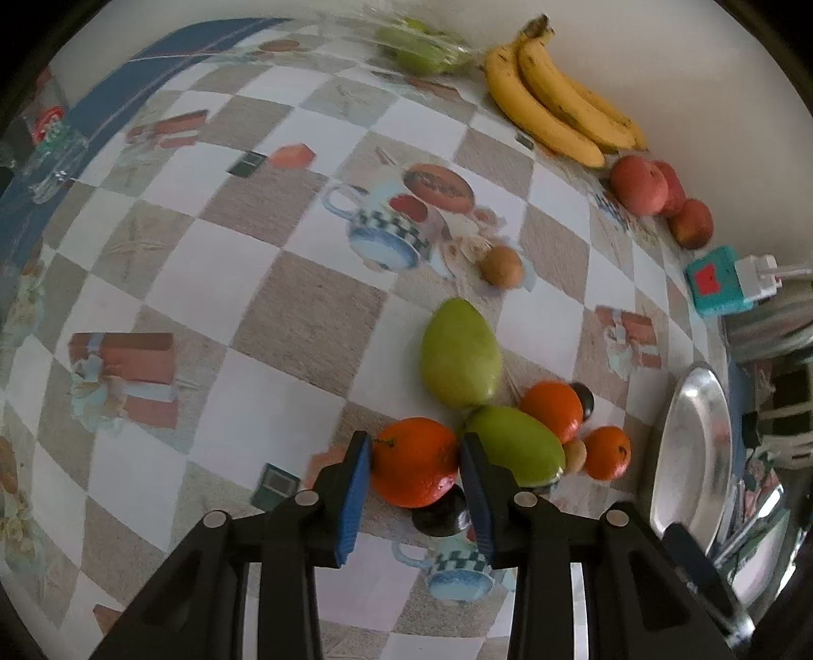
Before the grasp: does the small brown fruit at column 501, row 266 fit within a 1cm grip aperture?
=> nope
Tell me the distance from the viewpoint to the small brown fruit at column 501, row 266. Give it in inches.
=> 6.5in
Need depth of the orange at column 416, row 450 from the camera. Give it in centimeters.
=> 11.5cm
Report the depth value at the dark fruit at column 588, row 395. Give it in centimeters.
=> 16.5cm
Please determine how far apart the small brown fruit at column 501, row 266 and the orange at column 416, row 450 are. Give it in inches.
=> 4.3in
